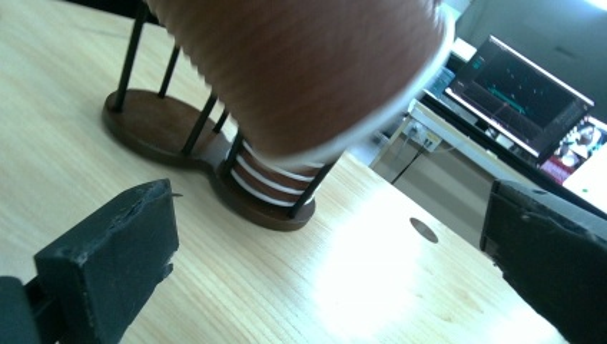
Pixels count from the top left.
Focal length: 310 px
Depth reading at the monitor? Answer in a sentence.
The depth is 1.64 m.
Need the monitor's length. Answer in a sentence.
It comes to about 0.60 m.
